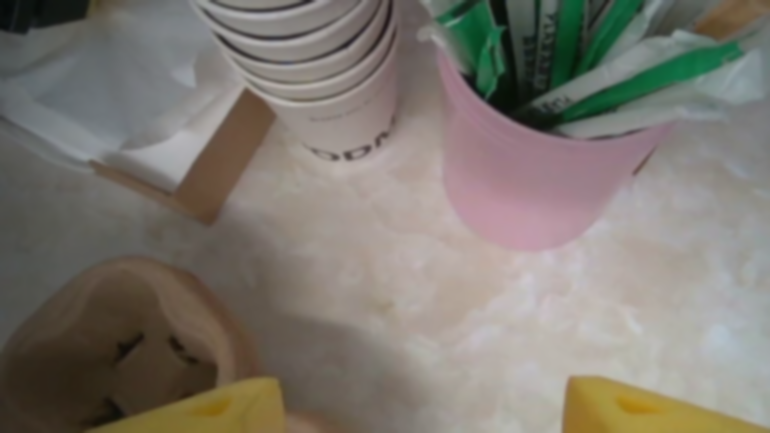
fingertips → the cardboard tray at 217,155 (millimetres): 286
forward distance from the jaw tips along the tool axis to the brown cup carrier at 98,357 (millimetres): 169
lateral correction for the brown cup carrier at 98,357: left
